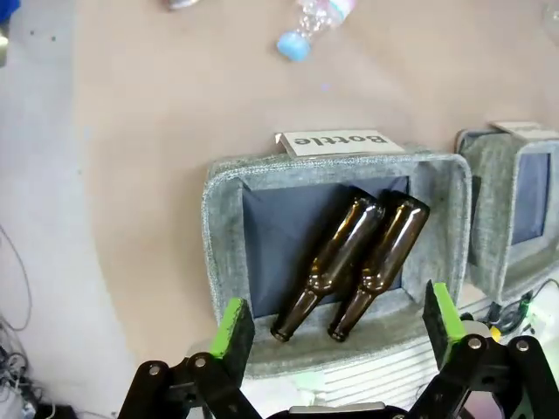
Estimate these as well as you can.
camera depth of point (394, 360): 25 inches.
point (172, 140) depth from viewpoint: 13 inches.
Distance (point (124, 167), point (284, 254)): 8 inches.
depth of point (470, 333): 4 inches.
